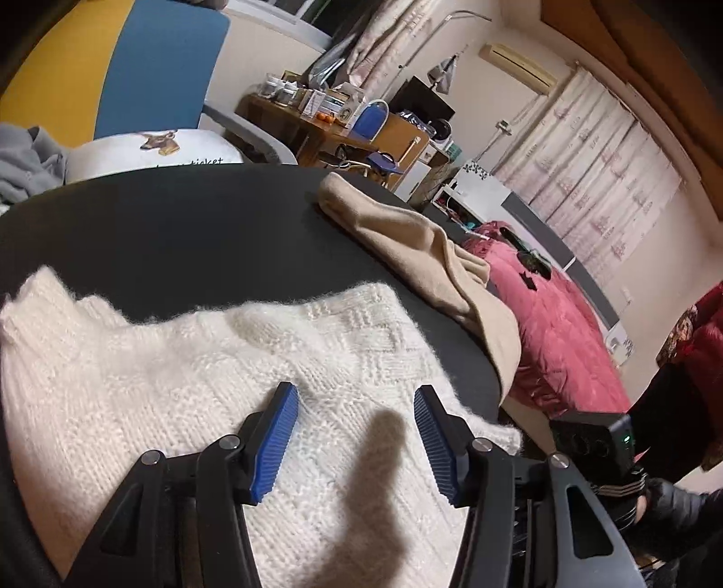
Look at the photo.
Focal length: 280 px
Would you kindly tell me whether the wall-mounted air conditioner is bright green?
No, it isn't.
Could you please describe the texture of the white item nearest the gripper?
A ribbed, fuzzy knit
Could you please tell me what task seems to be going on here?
The gripper seems to be handling or folding clothing on a black surface.
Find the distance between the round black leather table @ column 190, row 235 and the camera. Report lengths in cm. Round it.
About 24 cm.
